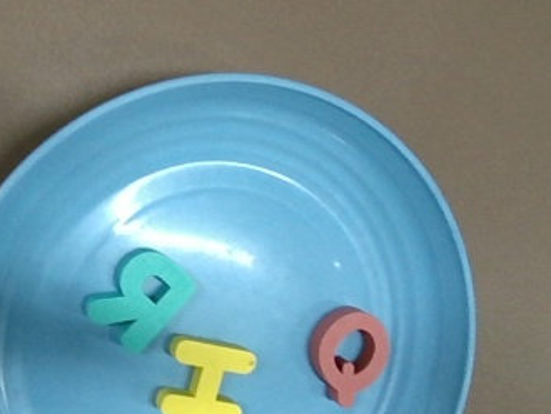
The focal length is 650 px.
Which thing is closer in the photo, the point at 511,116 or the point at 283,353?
the point at 283,353

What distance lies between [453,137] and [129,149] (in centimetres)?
13.8

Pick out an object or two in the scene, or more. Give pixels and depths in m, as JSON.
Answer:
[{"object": "blue plate", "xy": [201, 232], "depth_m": 0.233}]

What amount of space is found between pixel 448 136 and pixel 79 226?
15.5 cm

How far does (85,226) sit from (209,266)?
48 millimetres

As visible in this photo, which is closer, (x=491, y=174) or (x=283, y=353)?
(x=283, y=353)

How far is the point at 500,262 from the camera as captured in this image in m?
0.294

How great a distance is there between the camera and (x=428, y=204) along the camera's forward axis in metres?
0.248

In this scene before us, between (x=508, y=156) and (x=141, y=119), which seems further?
(x=508, y=156)

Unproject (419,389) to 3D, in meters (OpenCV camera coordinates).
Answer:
(0.056, 0.073, 0.265)

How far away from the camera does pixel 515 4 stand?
0.284 m

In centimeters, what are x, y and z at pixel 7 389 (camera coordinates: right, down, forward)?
(-9.0, 6.1, 20.5)

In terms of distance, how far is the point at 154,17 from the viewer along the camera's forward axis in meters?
0.223

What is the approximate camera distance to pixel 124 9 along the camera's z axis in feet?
0.717

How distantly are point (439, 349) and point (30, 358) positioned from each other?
0.157m

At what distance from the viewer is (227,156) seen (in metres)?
0.231

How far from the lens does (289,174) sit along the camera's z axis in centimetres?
24.2

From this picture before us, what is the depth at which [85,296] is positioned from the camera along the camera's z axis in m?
0.217
